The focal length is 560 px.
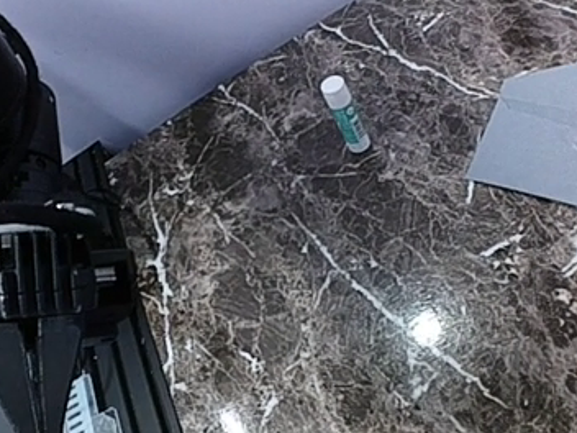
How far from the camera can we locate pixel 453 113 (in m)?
0.555

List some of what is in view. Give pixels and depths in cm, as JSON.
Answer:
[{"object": "green label", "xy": [345, 112], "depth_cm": 53.2}]

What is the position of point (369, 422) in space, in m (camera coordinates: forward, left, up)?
(0.415, -0.066, -0.158)

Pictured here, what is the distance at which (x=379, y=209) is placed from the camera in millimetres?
527

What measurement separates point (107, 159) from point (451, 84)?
47.3 centimetres

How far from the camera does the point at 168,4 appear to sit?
67.5cm

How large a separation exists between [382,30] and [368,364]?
0.421 m

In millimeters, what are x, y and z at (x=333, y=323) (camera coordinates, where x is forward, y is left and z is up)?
(476, -40, -91)

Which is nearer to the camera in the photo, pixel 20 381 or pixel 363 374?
pixel 20 381

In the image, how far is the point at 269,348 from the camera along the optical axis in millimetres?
485

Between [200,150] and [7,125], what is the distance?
1.482 feet

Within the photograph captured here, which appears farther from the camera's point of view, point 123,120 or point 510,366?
point 123,120

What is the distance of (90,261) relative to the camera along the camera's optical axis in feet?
0.716

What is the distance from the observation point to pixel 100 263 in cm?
22.6

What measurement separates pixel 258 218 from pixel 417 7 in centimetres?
34.7

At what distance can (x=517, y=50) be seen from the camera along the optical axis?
0.570m

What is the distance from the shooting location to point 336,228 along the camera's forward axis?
1.748 ft

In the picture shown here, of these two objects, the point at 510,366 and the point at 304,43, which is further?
the point at 304,43
